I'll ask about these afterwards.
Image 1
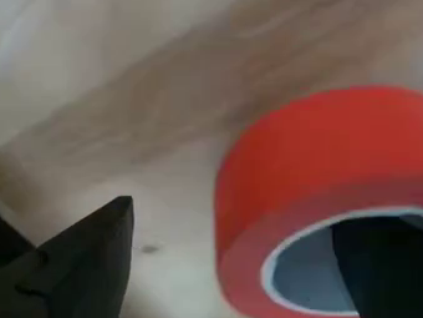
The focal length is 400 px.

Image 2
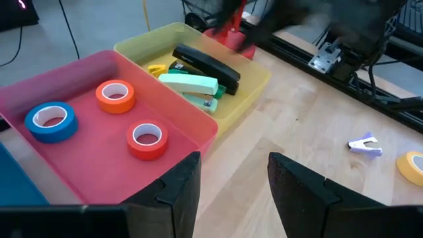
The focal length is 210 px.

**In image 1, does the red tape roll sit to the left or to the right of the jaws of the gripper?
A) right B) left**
A

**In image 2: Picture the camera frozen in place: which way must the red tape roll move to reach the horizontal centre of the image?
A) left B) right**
B

